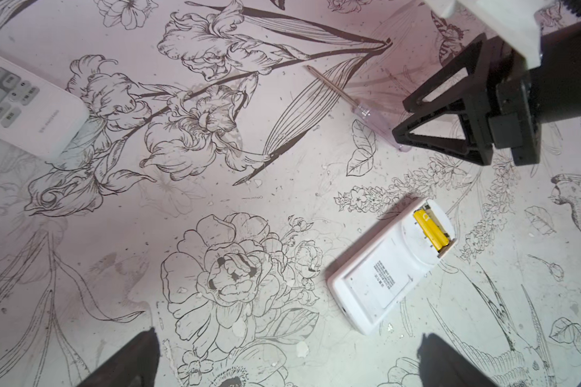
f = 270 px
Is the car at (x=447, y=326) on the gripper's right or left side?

Can't see any car

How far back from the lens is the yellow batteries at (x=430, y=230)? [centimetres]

27.6

